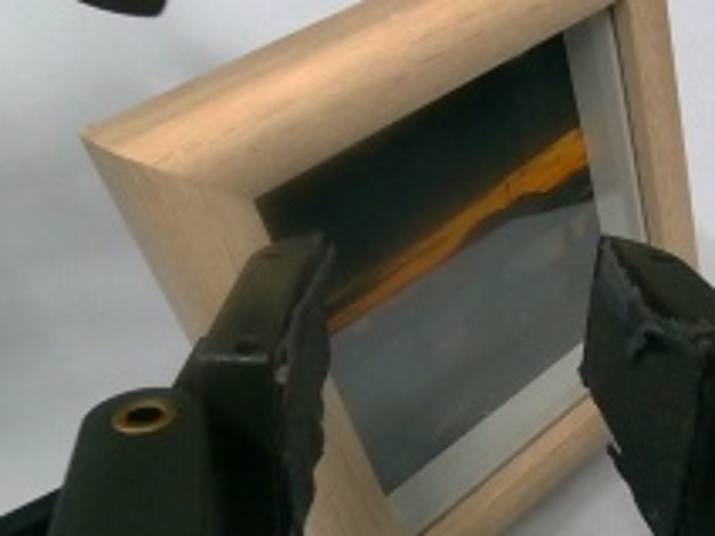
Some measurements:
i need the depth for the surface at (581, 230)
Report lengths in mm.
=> 173 millimetres
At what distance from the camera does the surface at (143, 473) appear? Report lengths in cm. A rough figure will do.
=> 6 centimetres
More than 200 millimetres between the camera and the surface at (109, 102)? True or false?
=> True
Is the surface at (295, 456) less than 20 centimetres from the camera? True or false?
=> True
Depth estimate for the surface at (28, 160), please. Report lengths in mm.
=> 302 millimetres
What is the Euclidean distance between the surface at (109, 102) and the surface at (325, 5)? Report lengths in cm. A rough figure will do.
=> 12 centimetres
